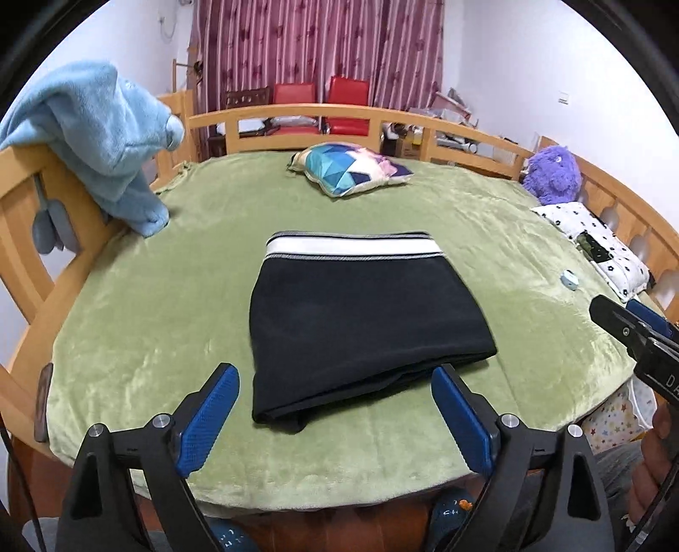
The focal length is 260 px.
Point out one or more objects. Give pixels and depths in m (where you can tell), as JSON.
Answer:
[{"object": "black pants", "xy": [361, 319], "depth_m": 0.335}, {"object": "colourful pillow", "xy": [349, 168], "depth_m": 0.724}, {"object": "purple plush toy", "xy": [551, 174]}, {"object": "patterned pillow", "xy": [594, 242]}, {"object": "blue plush blanket", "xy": [98, 140]}]

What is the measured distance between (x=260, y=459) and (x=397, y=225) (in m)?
0.59

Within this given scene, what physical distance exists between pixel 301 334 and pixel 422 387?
17.1 centimetres

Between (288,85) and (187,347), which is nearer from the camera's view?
(187,347)

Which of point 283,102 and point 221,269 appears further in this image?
point 283,102

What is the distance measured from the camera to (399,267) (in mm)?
403

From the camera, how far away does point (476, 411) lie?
0.258ft

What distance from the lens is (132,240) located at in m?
0.53

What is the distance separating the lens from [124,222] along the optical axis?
54.5 cm

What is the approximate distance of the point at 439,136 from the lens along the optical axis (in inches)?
70.61

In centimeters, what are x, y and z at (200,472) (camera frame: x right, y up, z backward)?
(-15.2, -19.7, -21.5)

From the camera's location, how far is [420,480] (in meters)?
0.24

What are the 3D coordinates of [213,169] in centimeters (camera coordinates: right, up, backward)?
(-51.3, 52.7, -91.3)

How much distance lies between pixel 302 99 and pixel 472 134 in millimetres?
1486

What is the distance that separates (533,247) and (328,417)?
79.6 cm

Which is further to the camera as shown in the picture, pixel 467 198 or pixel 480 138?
pixel 480 138

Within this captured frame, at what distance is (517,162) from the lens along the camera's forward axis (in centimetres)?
114.6

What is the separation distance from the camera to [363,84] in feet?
5.63
